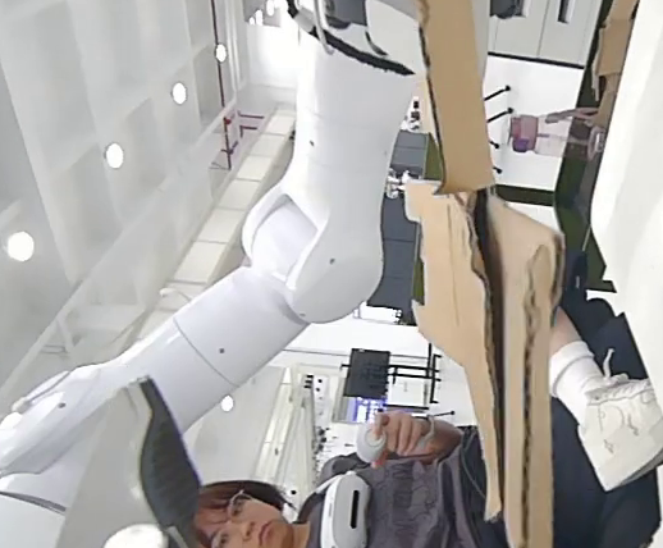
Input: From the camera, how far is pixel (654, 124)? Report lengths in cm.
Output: 47.6 centimeters
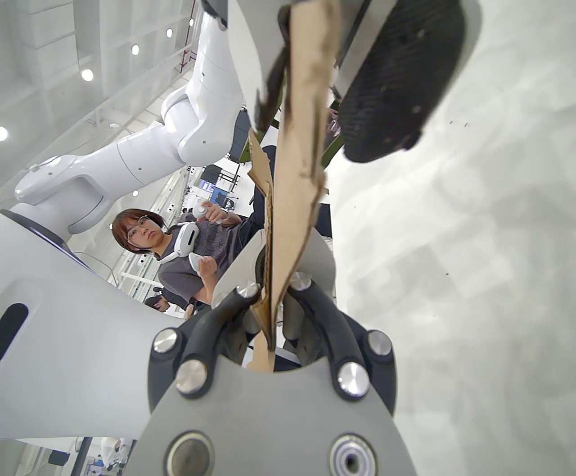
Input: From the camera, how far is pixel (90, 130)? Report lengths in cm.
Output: 413.0 centimeters
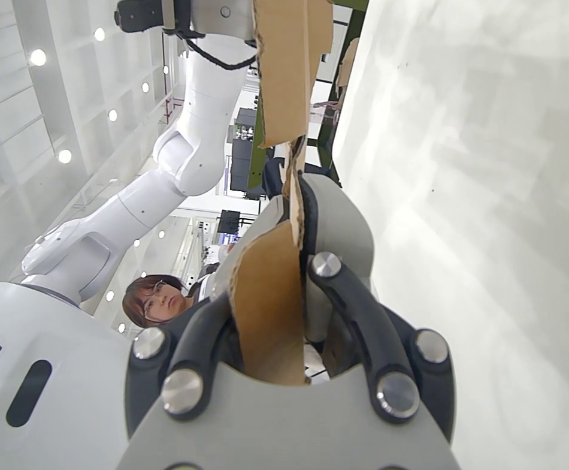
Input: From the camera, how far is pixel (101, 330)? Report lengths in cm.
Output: 43.9 centimeters
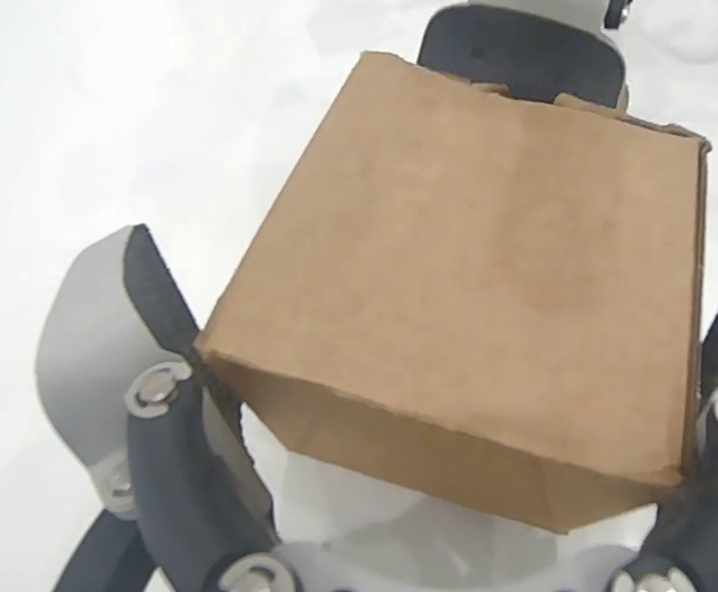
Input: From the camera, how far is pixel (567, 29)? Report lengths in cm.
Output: 13.0 centimeters
